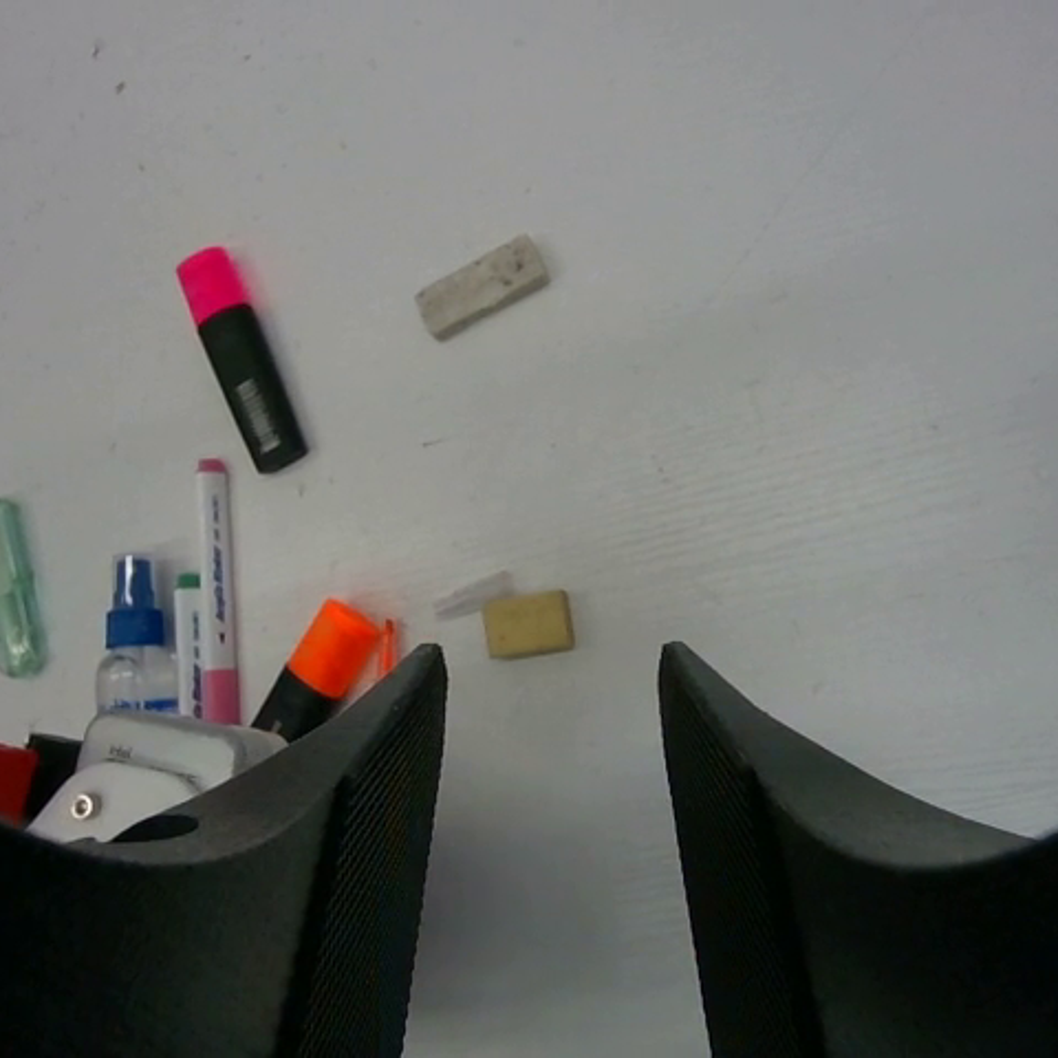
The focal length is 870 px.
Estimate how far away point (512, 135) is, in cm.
36.9
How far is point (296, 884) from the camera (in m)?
0.065
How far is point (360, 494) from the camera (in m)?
0.367
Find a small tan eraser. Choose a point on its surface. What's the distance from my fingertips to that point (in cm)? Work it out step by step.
Where the fingertips would meet: at (551, 647), depth ≈ 14.9 cm
Small tan eraser: at (505, 274), depth ≈ 35.1 cm
Forward = object depth - fingertip depth = 35.1 - 14.9 = 20.2 cm
Right of the fingertips ≈ -2.1 cm
Down from the fingertips ≈ -12.7 cm
Distance = sqrt(forward^2 + right^2 + down^2) = sqrt(20.2^2 + (-2.1)^2 + (-12.7)^2) = 24.0 cm
